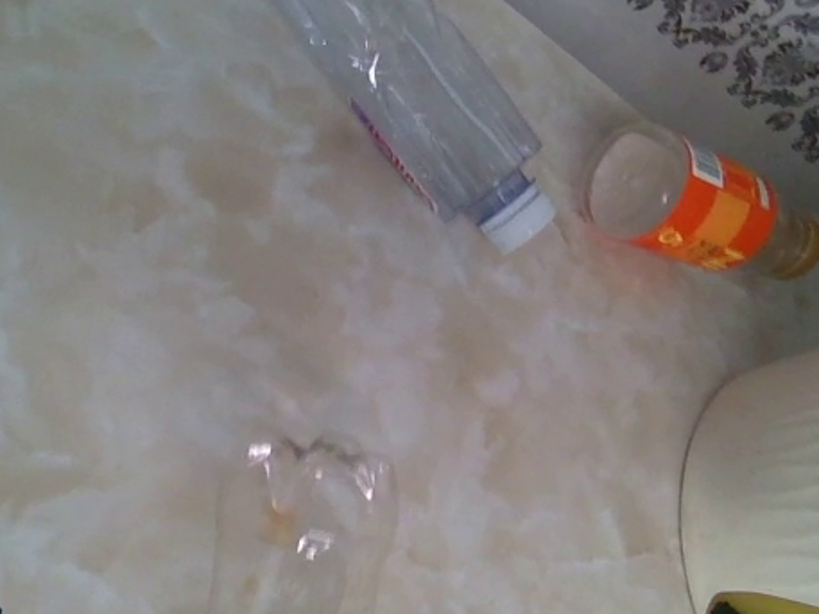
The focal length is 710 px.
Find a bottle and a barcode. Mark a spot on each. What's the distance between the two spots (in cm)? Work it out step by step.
Bottle: at (414, 81), depth ≈ 30.0 cm
Barcode: at (705, 163), depth ≈ 34.0 cm
Difference across the image ≈ 14.7 cm
Depth difference = 34.0 - 30.0 = 4.0 cm
Distance = √(difference across the image² + depth difference²) = √(14.7² + 4.0²) = 15.2 cm
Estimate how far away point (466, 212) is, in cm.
32.7
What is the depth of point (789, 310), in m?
0.45
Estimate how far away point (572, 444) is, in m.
0.34
